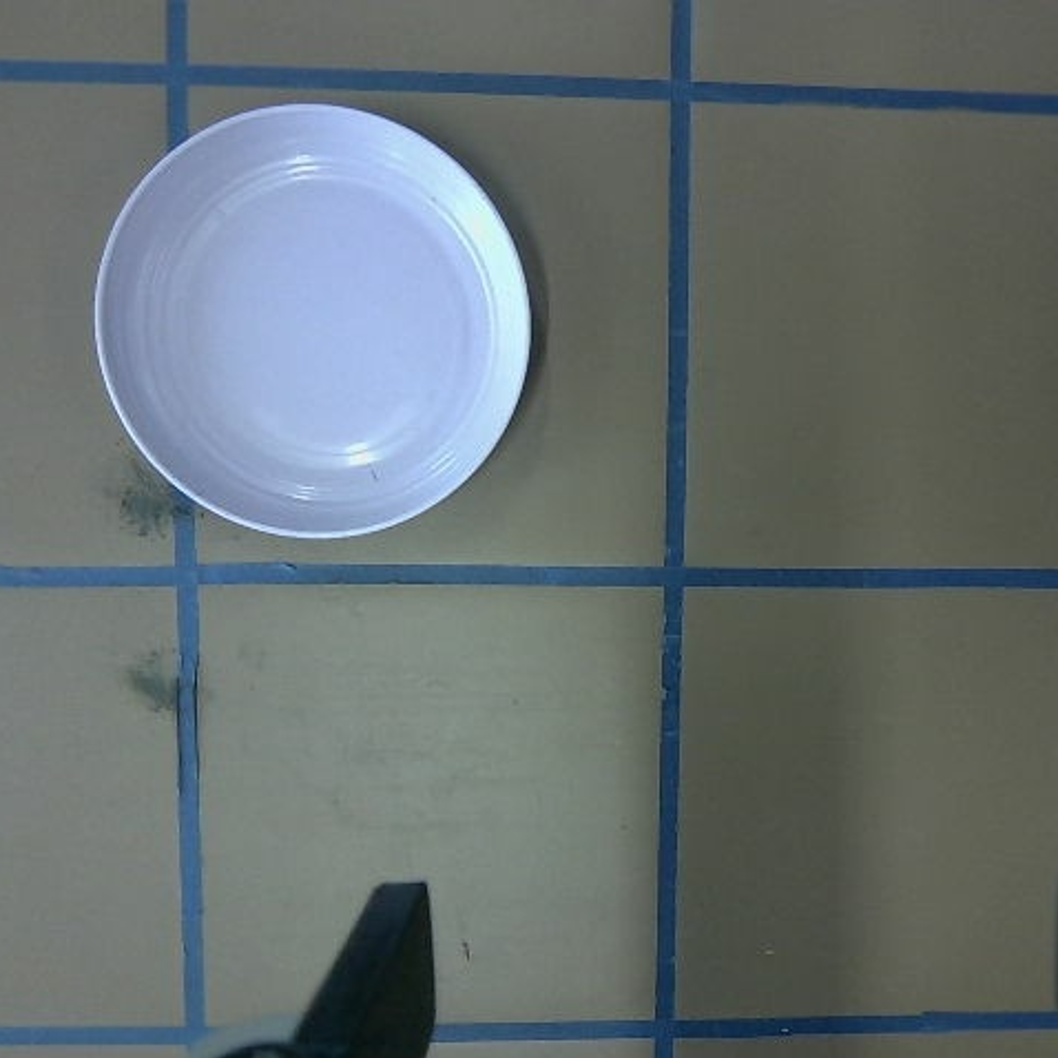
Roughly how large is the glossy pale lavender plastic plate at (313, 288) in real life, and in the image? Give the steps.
Physical span ~ 19.8 cm
Opposite edges: (312, 105), (312, 536)
Apparent span = 536 - 105 = 431 px
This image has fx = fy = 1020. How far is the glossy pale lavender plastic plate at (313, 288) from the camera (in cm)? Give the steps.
Distance = focal length * physical span / apparent span = 1020 * 19.8 / 431 = 46.9 cm
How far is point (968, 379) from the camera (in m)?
0.517
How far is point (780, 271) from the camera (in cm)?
50.7
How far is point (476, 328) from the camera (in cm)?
49.7
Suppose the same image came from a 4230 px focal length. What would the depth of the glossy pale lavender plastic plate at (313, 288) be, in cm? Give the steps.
Distance = focal length * physical span / apparent span = 4230 * 19.8 / 431 = 194.3 cm
